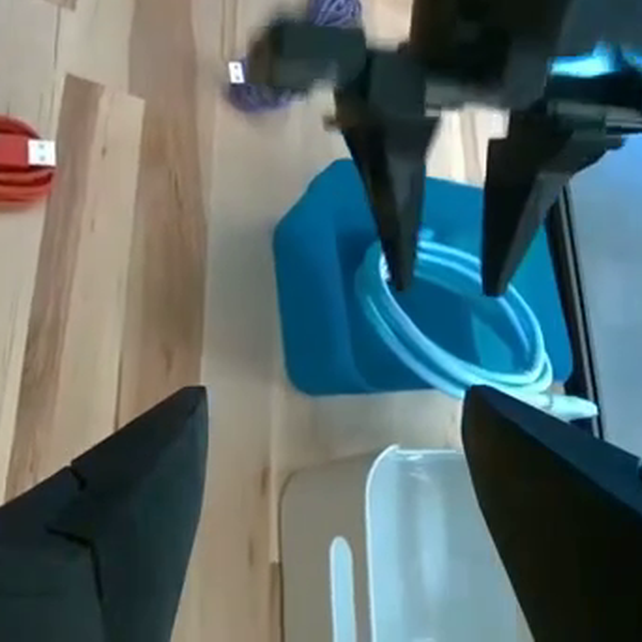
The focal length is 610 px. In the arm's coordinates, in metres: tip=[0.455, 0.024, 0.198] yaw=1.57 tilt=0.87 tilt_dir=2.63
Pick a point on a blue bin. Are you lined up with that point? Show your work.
Blue bin: at (340, 361)
Going straight down, the gripper lands at: (86, 487)
Gap right in the picture ≈ 0.103 m
Gap up in the picture ≈ 0.060 m
Picture right, in the arm's axes = (cos(yaw), sin(yaw)) = (cos(1.57), sin(1.57)) = (0.001, 1.000)
Picture up, in the arm's axes = (-sin(yaw), cos(yaw)) = (-1.000, 0.001)
Move = gap right * picture right + gap up * picture up = 0.103 * (0.001, 1.000) + 0.060 * (-1.000, 0.001) = (-0.060, 0.103) m
New position = tip + move = (0.455, 0.024) + (-0.060, 0.103) = (0.395, 0.127) m
Distance to move = sqrt((-0.060)^2 + 0.103^2) = 0.119 m
Lined up (within 0.02 m)? 0.119 >= 0.02, so no
